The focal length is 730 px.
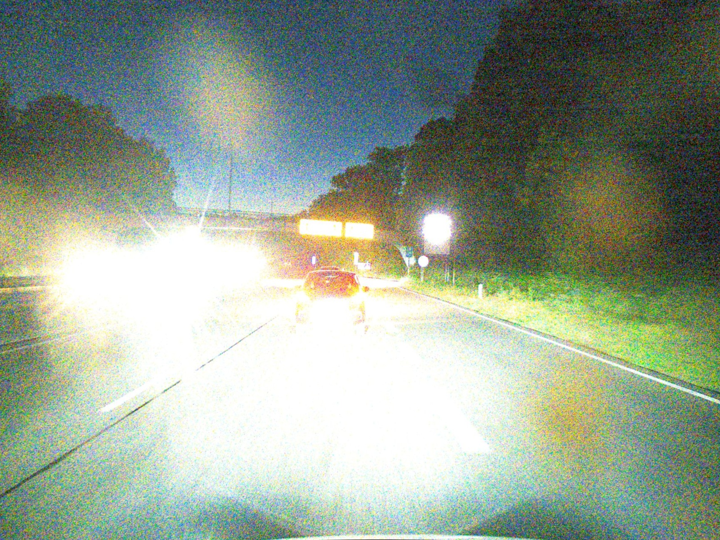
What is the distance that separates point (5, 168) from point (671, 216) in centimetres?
7111

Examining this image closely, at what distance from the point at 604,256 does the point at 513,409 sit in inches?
633

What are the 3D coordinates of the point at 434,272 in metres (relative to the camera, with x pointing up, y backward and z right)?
(-0.19, -61.67, 6.31)

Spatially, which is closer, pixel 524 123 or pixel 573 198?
pixel 573 198

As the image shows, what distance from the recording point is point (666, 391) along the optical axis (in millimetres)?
9605

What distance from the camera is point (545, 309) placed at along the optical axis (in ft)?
70.1

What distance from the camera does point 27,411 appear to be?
8.07m

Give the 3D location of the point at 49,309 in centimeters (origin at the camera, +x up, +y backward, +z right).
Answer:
(-112, -2193, -927)

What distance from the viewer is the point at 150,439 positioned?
6791 mm

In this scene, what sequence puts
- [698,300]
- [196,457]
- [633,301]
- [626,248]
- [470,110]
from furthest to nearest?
[470,110], [626,248], [633,301], [698,300], [196,457]

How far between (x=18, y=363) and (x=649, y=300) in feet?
48.8

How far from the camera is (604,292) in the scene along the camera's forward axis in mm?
22667

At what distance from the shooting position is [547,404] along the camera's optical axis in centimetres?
859

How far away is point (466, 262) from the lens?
53279mm

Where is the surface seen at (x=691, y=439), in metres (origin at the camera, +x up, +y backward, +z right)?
(-1.53, -6.80, 3.13)

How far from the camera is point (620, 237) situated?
72.8ft

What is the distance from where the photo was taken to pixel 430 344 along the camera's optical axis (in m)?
15.6

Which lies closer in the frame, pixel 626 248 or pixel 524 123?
pixel 626 248

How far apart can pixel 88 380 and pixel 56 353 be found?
12.0 ft

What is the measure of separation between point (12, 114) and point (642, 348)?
265ft

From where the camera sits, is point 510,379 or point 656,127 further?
point 656,127

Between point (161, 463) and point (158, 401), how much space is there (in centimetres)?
297

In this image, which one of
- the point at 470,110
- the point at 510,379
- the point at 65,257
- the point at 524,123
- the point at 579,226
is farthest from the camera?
the point at 65,257
